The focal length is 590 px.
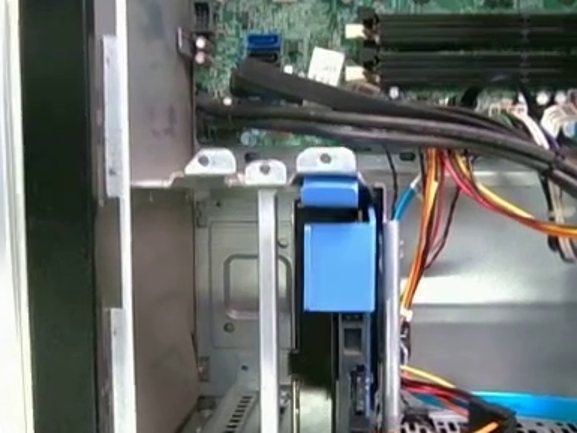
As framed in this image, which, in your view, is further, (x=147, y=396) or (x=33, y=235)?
(x=147, y=396)

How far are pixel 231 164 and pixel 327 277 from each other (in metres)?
0.044

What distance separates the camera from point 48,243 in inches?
6.58

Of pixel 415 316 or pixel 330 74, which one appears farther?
pixel 415 316

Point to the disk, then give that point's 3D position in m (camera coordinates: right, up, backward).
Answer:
(337,267), at (0.015, -0.015, -0.175)

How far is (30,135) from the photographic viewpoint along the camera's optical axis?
0.167m

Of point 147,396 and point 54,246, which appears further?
point 147,396

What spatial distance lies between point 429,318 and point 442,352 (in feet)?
0.070

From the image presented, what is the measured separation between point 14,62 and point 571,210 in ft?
1.013

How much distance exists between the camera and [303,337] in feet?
0.594

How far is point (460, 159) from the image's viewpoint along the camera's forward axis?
0.251m

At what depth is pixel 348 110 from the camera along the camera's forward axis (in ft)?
0.800

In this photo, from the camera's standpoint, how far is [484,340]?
0.326m

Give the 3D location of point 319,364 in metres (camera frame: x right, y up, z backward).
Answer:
(0.010, -0.046, -0.181)

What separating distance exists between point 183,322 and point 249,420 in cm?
6.2

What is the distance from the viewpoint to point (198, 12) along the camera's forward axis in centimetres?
31.2

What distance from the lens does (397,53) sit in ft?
0.989

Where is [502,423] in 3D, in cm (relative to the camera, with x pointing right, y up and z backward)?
(6.7, -6.5, -17.9)
